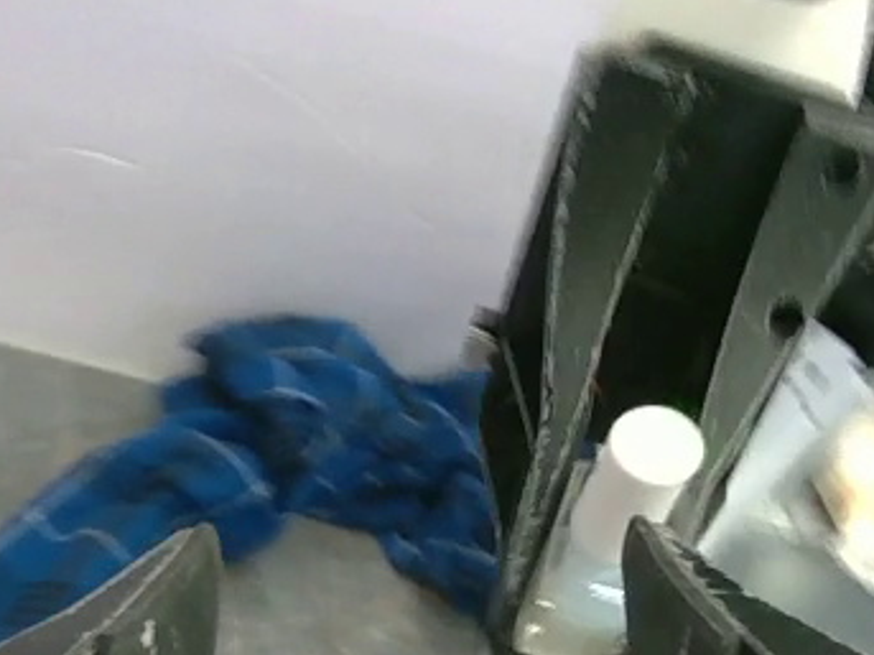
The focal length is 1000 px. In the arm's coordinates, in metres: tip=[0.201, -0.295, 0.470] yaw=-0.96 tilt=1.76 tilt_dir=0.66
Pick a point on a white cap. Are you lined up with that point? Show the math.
White cap: at (653, 449)
Going straight down, the gripper lands: below the picture
Gap right in the picture ≈ 0.039 m
Gap up in the picture ≈ 0.024 m
Picture right, in the arm's axes = (cos(yaw), sin(yaw)) = (cos(-0.96), sin(-0.96)) = (0.574, -0.819)
Picture up, in the arm's axes = (-sin(yaw), cos(yaw)) = (0.819, 0.574)
Move = gap right * picture right + gap up * picture up = 0.039 * (0.574, -0.819) + 0.024 * (0.819, 0.574) = (0.042, -0.018) m
Goal = tip + move = (0.201, -0.295) + (0.042, -0.018) = (0.243, -0.313) m
Distance to move = sqrt(0.042^2 + (-0.018)^2) = 0.046 m
Lined up (within 0.02 m)? 0.046 >= 0.02, so no
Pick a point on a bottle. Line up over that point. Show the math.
Bottle: at (574, 620)
Going straight down, the gripper lands: below the picture
Gap right in the picture ≈ 0.040 m
Gap up in the picture ≈ 0.024 m
Picture right, in the arm's axes = (cos(yaw), sin(yaw)) = (cos(-0.96), sin(-0.96)) = (0.574, -0.819)
Picture up, in the arm's axes = (-sin(yaw), cos(yaw)) = (0.819, 0.574)
Move = gap right * picture right + gap up * picture up = 0.040 * (0.574, -0.819) + 0.024 * (0.819, 0.574) = (0.043, -0.019) m
Goal = tip + move = (0.201, -0.295) + (0.043, -0.019) = (0.244, -0.314) m
Distance to move = sqrt(0.043^2 + (-0.019)^2) = 0.047 m
Lined up to begin with (within 0.02 m)? 0.047 >= 0.02, so no
